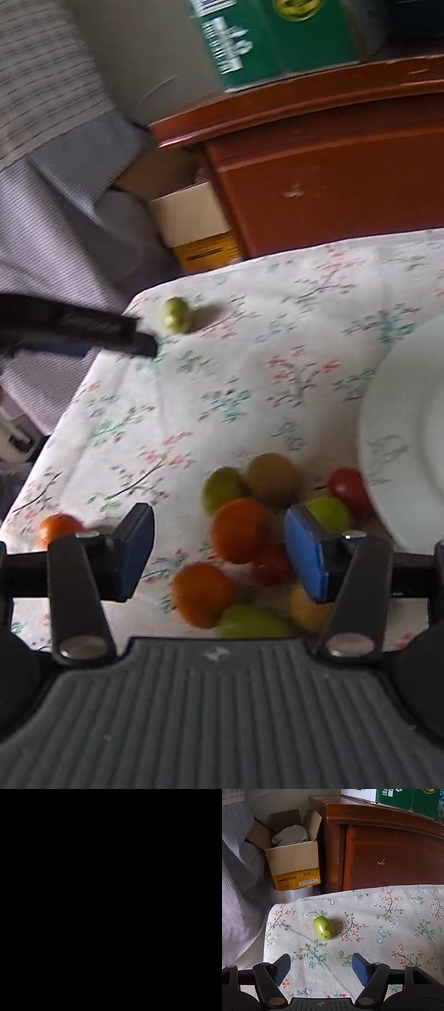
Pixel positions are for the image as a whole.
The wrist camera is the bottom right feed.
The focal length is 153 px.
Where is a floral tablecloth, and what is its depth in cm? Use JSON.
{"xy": [383, 921], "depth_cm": 23.9}
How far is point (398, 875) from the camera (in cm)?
26.1
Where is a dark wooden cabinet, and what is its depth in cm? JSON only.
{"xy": [403, 856], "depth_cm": 22.7}
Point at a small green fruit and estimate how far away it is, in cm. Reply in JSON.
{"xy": [323, 927], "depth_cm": 21.2}
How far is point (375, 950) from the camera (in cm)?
21.0
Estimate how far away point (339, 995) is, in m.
0.171
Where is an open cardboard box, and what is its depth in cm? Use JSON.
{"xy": [293, 856], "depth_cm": 33.1}
